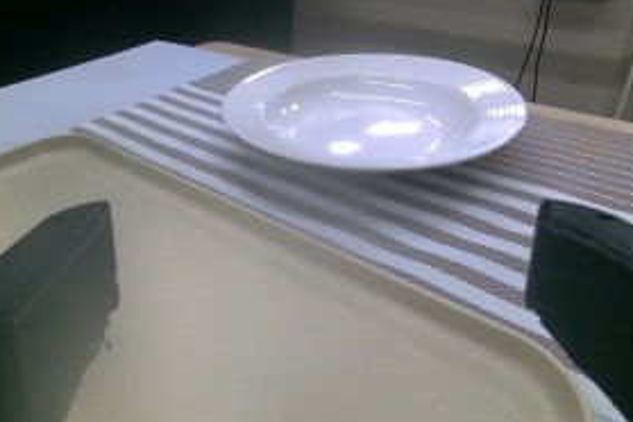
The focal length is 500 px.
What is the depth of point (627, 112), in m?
1.294
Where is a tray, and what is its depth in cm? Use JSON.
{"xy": [289, 359], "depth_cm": 20.2}
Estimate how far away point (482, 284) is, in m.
0.237
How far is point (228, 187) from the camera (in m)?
0.326
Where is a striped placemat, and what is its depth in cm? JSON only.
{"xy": [439, 223], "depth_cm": 28.0}
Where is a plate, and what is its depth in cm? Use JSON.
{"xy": [352, 112], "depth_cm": 40.5}
